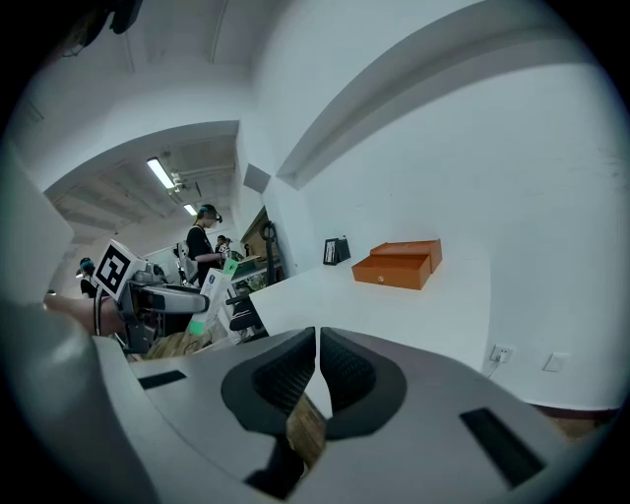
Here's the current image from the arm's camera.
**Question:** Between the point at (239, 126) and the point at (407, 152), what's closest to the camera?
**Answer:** the point at (407, 152)

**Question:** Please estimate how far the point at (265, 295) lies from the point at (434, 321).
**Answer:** 702 mm

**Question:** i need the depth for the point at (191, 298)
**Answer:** 168 mm

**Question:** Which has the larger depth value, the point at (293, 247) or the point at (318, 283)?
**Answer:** the point at (293, 247)

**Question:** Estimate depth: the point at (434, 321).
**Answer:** 252 mm

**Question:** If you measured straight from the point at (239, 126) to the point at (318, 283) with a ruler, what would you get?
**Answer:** 1737 mm

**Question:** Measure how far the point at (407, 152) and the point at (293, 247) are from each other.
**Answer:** 1095 mm

